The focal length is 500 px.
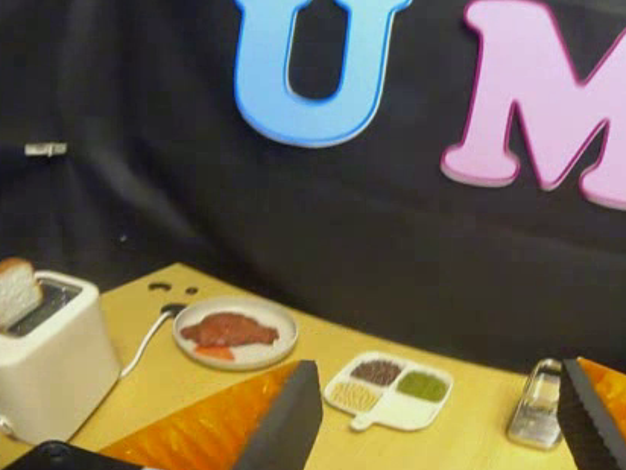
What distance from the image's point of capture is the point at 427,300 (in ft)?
2.604

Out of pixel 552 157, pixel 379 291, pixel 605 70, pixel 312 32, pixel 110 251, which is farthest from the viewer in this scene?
pixel 110 251

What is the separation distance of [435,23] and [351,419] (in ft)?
2.097

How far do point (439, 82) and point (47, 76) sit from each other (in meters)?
0.934

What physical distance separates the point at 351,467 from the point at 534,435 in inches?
8.64

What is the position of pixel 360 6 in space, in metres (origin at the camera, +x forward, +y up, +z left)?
(0.691, 0.398, -0.057)

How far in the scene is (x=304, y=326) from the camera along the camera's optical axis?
0.845 m

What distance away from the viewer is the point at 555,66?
57.7cm

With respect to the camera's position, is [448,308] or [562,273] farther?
[448,308]

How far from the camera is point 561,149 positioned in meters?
0.611

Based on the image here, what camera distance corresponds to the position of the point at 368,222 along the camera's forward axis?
803 millimetres

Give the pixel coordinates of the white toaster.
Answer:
(37, 358)

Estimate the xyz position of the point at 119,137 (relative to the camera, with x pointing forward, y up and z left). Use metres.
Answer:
(1.085, 0.236, 0.463)

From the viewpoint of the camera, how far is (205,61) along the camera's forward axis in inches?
34.79

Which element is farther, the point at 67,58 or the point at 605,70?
the point at 67,58

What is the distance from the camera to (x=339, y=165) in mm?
797

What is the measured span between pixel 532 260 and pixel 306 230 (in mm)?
387

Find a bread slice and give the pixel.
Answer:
[9, 292]

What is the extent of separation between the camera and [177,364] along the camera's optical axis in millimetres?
713
